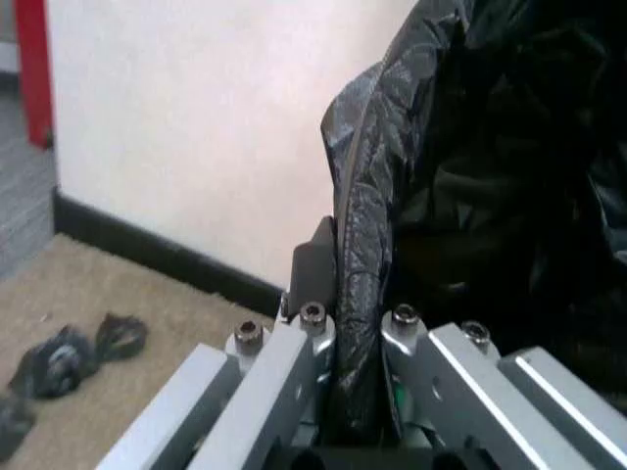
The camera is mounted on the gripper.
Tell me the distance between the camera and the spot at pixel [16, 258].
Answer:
~46.4 centimeters
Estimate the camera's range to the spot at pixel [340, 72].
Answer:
~39.7 centimeters
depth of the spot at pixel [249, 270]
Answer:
~52.5 centimeters
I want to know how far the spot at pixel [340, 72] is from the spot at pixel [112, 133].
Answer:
~33.2 centimeters
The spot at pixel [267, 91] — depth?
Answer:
~41.3 centimeters
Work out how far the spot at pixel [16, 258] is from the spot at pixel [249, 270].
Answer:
~34.0 centimeters
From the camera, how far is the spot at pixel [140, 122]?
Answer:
~44.5 centimeters
